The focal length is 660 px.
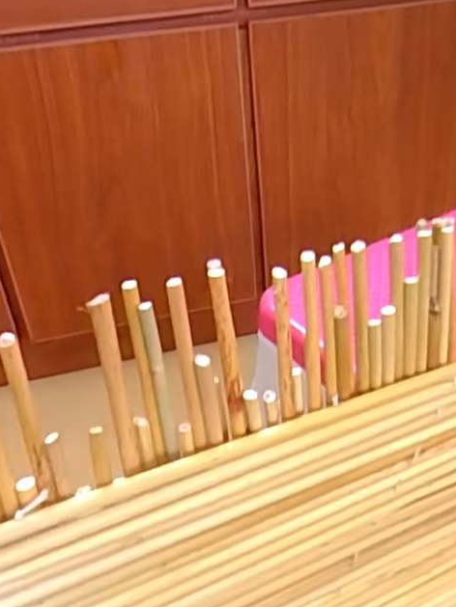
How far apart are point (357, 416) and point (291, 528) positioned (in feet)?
0.145

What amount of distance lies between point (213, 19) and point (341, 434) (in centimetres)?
77.6

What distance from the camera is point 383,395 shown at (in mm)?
223

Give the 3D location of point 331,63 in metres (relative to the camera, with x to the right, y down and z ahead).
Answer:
(0.155, -0.355, 0.961)

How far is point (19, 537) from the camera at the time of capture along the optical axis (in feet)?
0.587

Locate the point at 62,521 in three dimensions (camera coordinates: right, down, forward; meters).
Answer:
(-0.044, 0.059, 0.183)

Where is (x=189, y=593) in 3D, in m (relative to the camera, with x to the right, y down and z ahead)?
(-0.011, 0.091, 0.212)

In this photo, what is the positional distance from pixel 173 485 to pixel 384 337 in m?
0.085

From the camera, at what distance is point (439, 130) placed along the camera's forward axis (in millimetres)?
1052

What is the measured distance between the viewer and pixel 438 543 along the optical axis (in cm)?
26.4

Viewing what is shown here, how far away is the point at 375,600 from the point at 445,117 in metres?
0.933

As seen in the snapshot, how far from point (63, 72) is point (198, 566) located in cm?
77.7

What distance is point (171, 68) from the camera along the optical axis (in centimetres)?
88.0

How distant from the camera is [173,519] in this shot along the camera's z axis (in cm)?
19.9

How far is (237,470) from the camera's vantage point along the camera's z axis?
20.4 cm

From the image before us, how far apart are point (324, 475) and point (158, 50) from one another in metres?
0.762

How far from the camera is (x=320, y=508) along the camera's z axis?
8.95 inches

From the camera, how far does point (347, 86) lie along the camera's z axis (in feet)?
3.256
